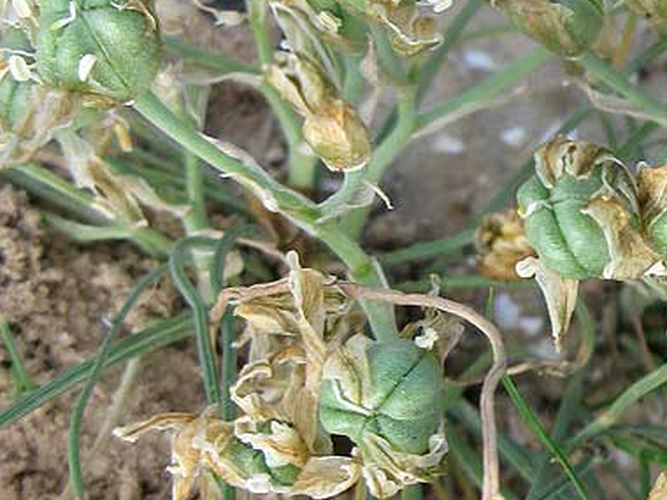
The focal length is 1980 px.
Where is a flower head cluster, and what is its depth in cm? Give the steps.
Location: (315, 400)
Edges: (121, 435), (444, 358)
Size in the image = √((444 − 121)² + (435 − 358)²) = 332 px
Physical size ≈ 1.9 cm
Depth = focal length × physical size ÷ size in the image = 1980 × 1.9 ÷ 332 = 11.3 cm
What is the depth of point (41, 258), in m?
0.136
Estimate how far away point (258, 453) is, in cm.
11.4
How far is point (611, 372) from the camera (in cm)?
14.8
